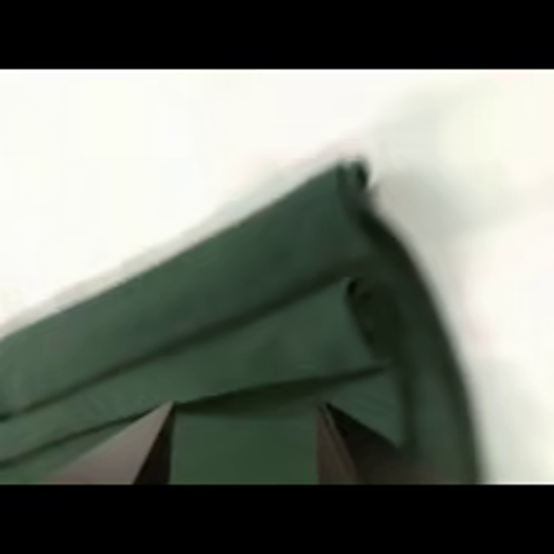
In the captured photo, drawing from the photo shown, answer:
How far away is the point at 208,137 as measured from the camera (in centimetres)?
26.1

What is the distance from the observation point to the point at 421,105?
0.193 m

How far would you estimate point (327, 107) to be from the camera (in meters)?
0.217

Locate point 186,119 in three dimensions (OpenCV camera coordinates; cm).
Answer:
(-2.6, -8.9, 26.9)

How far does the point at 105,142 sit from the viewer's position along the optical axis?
1.034 feet

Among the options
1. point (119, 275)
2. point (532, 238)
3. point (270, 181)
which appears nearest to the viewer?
point (532, 238)

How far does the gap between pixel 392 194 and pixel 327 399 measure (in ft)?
0.301

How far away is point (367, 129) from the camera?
0.680 feet

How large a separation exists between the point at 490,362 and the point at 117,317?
21.2 cm

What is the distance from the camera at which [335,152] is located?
0.218m

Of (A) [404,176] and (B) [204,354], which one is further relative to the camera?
(B) [204,354]

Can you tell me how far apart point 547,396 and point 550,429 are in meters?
0.011

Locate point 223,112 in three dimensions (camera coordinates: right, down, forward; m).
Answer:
(-0.007, -0.087, 0.253)

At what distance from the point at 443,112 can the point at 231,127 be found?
97 mm

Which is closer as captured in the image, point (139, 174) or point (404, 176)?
point (404, 176)

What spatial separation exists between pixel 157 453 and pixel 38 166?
26.6 cm

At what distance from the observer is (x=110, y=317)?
340 mm

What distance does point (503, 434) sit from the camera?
0.195 meters

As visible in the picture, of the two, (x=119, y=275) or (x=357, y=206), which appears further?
(x=119, y=275)

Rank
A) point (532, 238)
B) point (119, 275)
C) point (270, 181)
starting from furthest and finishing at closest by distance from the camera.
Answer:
point (119, 275), point (270, 181), point (532, 238)

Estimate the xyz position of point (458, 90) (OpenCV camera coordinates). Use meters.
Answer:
(0.071, -0.070, 0.184)

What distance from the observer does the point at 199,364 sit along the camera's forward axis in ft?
0.971

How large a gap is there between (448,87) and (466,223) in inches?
1.76
